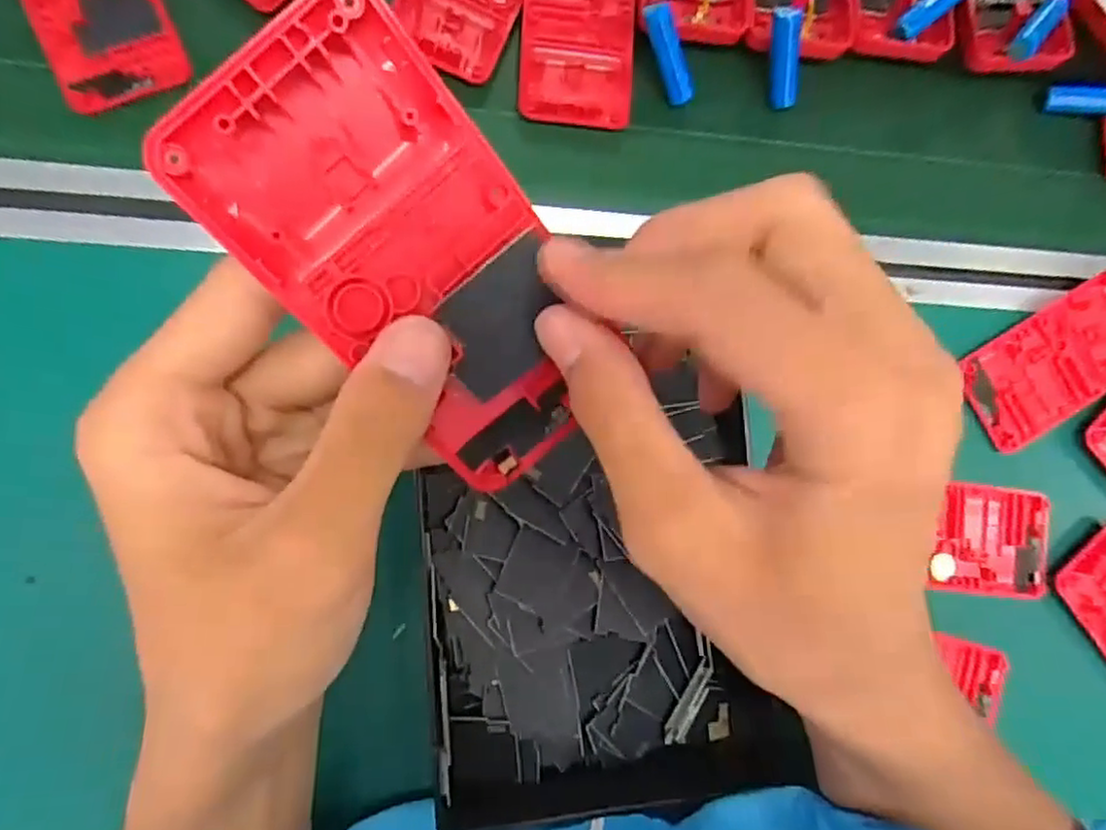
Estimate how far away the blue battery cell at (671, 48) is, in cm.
36.6
